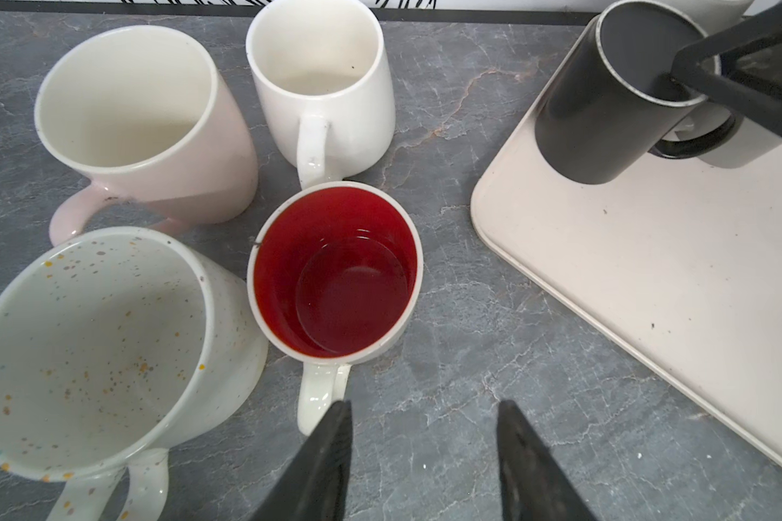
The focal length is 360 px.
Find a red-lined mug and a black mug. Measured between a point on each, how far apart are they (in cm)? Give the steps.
Red-lined mug: at (336, 265), depth ≈ 24.9 cm
Black mug: at (614, 102), depth ≈ 22.4 cm
Offset in the image plane ≈ 20.2 cm
Depth offset = 24.9 - 22.4 = 2.5 cm
Total distance = sqrt(offset in the image plane^2 + depth offset^2) = sqrt(20.2^2 + 2.5^2) = 20.4 cm
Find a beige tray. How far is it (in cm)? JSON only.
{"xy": [780, 262], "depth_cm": 28.4}
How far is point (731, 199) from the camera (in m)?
0.30
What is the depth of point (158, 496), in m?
0.17
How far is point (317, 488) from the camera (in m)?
0.07
